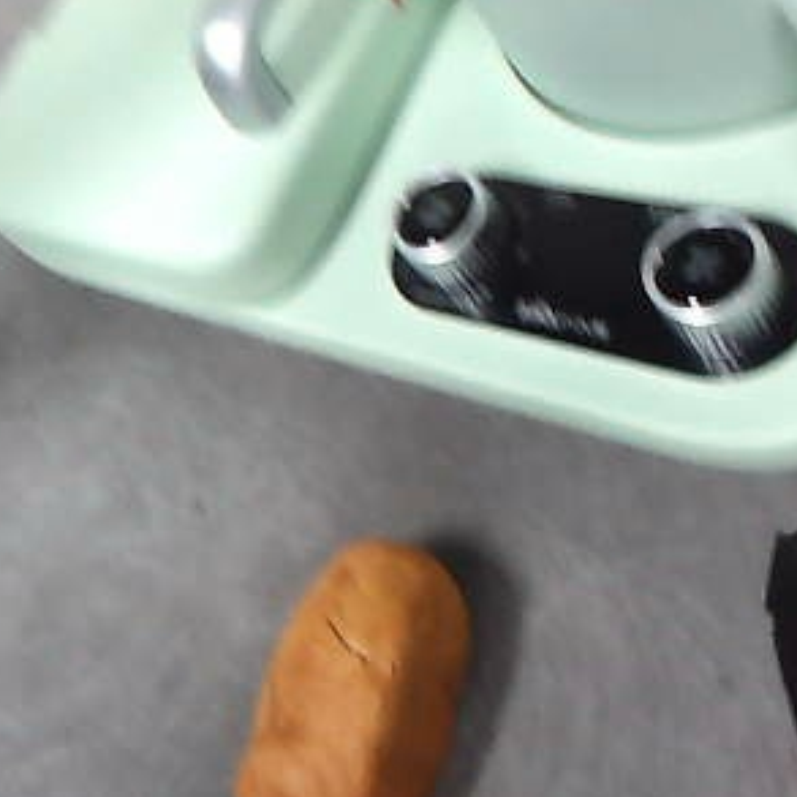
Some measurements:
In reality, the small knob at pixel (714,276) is four centimetres wide.
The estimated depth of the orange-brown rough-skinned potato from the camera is thirty-four centimetres.
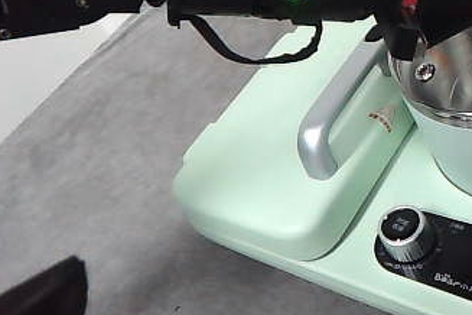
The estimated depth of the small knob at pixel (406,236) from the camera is forty-two centimetres.
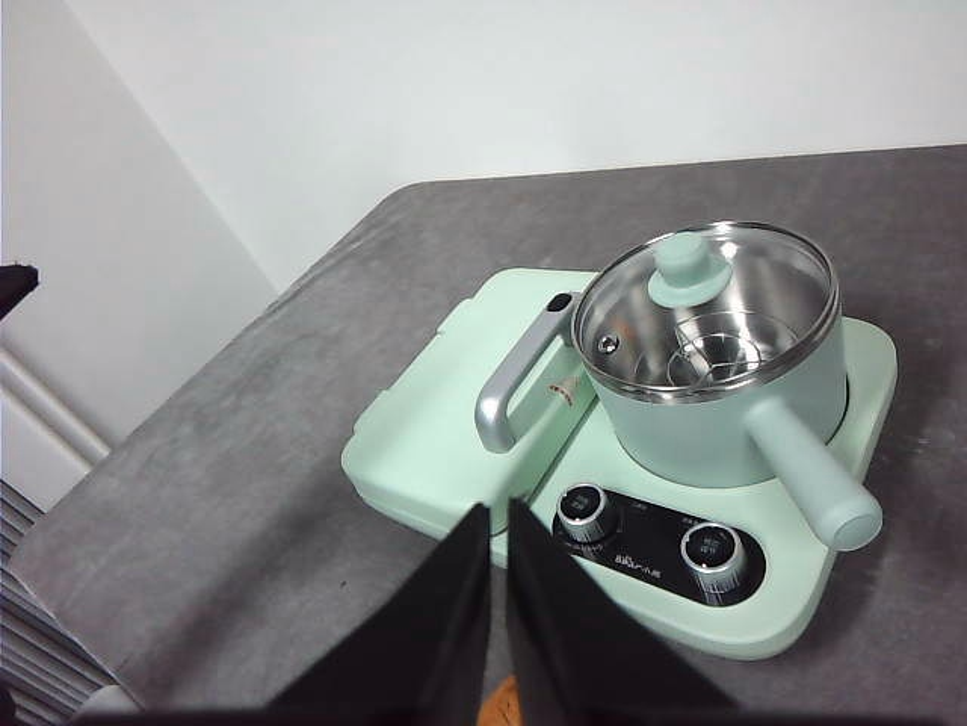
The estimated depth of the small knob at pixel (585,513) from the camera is forty-three centimetres.
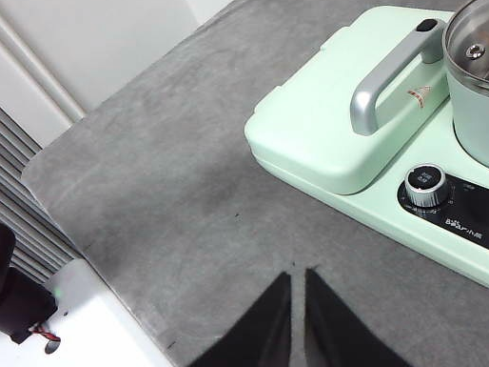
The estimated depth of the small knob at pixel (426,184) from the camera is thirty-five centimetres.
